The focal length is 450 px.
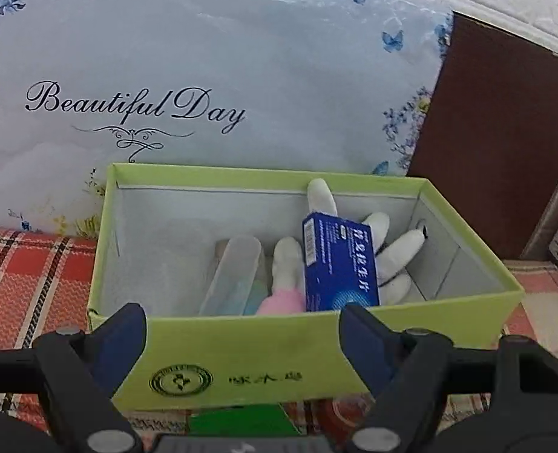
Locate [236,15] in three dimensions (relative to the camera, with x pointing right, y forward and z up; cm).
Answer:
(-2.8, 29.1, 14.8)

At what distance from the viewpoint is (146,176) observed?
33.3 cm

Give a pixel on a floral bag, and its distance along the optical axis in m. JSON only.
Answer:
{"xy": [152, 83], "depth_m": 0.311}

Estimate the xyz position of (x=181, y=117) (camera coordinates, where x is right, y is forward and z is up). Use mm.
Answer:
(-74, 332, 83)

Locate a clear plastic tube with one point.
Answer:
[231,276]

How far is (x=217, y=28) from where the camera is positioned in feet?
0.966

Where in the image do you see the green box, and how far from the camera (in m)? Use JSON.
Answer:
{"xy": [310, 355], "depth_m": 0.253}

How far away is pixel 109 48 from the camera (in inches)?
11.35

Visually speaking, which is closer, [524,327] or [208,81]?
[208,81]

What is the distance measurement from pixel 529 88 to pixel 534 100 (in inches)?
0.61

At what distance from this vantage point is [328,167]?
38.1 centimetres

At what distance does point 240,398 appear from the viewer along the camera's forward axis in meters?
0.267

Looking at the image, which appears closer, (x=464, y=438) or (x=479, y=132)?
(x=464, y=438)

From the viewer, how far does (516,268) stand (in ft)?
1.550

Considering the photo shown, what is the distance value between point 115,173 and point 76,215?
0.279ft

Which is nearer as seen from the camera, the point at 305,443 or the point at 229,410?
the point at 305,443

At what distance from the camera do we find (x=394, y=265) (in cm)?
36.3

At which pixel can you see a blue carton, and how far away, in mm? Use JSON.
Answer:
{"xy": [337, 264], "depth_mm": 322}

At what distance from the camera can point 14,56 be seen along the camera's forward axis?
0.275 m

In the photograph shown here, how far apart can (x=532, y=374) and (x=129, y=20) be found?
0.308m

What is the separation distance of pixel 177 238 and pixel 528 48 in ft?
1.167

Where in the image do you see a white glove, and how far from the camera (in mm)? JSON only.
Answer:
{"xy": [394, 246], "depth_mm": 368}
